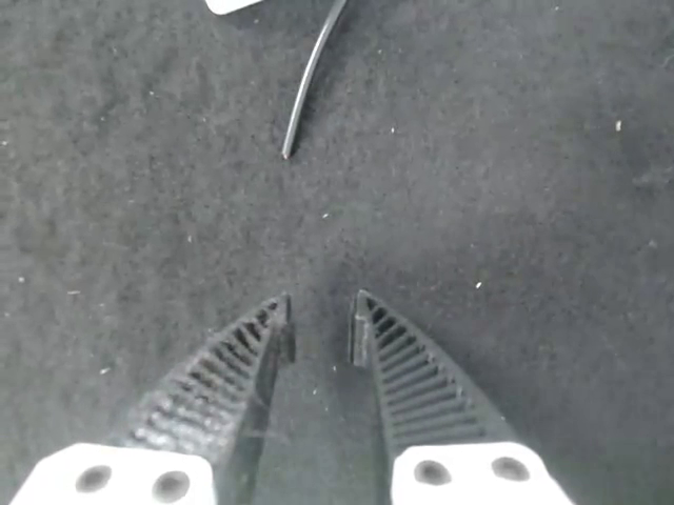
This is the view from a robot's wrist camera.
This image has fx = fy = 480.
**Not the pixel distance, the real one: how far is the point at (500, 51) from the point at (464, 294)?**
The segment joining the point at (500, 51) and the point at (464, 294) has a length of 68 mm.

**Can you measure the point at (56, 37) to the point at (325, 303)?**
The point at (56, 37) and the point at (325, 303) are 116 mm apart.

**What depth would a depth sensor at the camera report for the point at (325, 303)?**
Relative to the camera, the point at (325, 303) sits at a depth of 137 mm.

